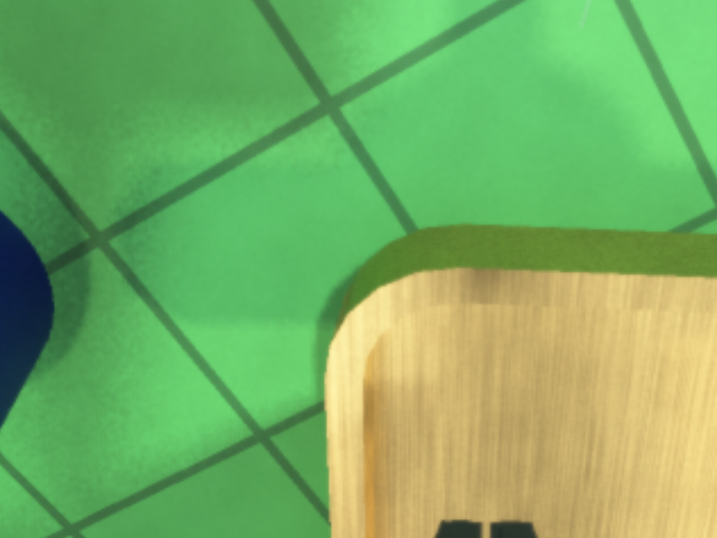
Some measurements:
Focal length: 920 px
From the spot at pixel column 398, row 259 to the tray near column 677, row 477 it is seven centimetres.
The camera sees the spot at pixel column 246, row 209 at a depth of seventeen centimetres.
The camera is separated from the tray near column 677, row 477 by eighteen centimetres.
